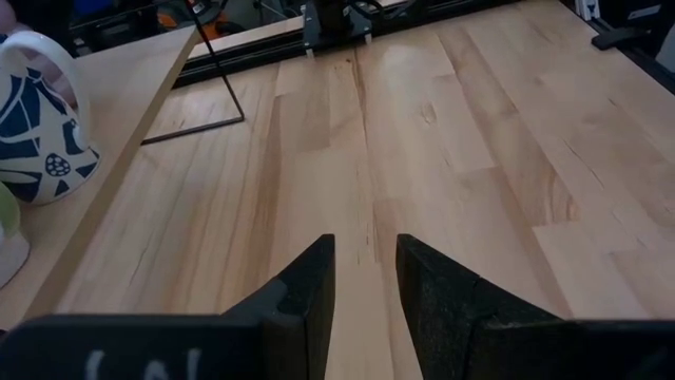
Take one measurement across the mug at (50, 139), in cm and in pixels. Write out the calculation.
Actual size ~ 11.2 cm
Edge pixels: (50, 39), (50, 202)
Size in pixels = 202 - 39 = 163 px
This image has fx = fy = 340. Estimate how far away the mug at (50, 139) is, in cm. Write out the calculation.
Distance from the camera = focal length * actual size / size in pixels = 340 * 11.2 / 163 = 23.4 cm
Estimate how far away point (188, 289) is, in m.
0.35
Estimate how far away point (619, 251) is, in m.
0.27
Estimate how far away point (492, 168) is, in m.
0.36
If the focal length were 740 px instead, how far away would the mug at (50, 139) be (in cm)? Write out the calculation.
Distance from the camera = focal length * actual size / size in pixels = 740 * 11.2 / 163 = 50.8 cm
